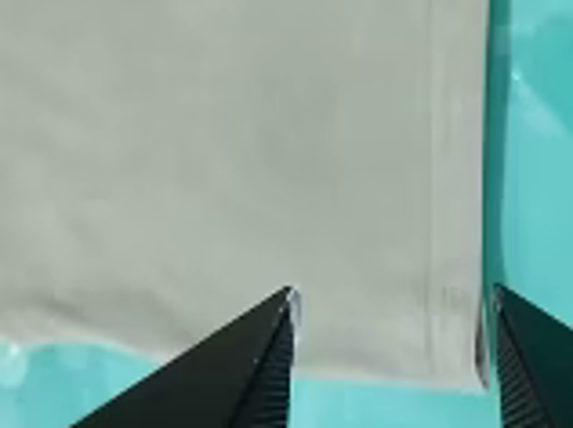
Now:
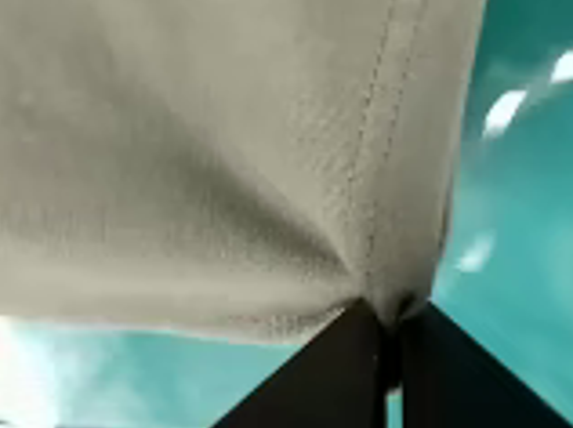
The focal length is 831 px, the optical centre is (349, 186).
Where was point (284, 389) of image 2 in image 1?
on the gripper
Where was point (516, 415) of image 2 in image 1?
on the gripper
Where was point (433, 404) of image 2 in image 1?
on the gripper
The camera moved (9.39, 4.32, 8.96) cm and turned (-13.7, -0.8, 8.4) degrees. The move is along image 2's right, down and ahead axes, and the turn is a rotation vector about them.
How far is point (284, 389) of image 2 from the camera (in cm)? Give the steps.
Match in image 1: it moves with the camera, so can't triangulate
Depth by eye ≈ 11.8 cm
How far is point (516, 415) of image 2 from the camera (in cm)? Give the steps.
Match in image 1: it moves with the camera, so can't triangulate
Depth by eye ≈ 11.3 cm
